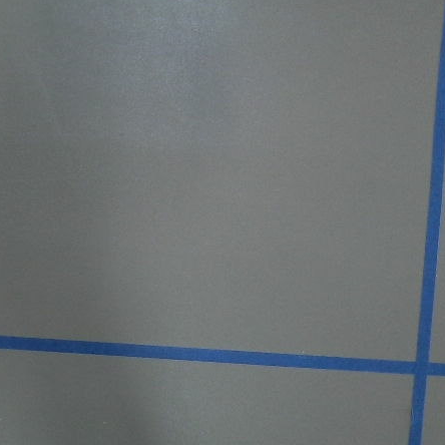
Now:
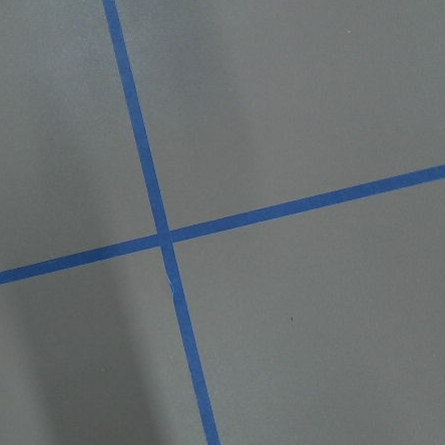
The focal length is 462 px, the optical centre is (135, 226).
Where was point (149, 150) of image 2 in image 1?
[433, 276]
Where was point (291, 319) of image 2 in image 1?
out of view
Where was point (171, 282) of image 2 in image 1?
[412, 411]
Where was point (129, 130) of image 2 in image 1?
[419, 249]
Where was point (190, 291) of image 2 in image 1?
[427, 425]
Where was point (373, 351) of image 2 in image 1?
out of view
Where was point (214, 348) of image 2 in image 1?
out of view
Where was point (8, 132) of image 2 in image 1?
[295, 209]
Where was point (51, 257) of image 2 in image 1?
[300, 350]
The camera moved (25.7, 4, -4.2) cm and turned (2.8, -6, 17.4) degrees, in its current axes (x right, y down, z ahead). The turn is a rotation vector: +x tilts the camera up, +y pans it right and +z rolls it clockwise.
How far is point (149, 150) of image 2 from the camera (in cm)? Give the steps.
Same point in image 1: (433, 276)
Lens distortion: small
Without the rotation = (433, 276) rotated by (-2.8, 6, -17.4) degrees = (512, 197)
Shift in x = 512 - 149 = 363 px
Pixels from centre = 512 - 135 = 377 px
Depth = (focal length * move right - pixels from centre * move ahead) / shift = (462 * 25.7 - 377 * (-4.2)) / 363 = (11873.4 - (-1583.4)) / 363 = 13456.8 / 363 = 37.1 cm
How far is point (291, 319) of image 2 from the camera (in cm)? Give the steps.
Same point in image 1: out of view, so can't triangulate
Estimated depth ~ 35.8 cm
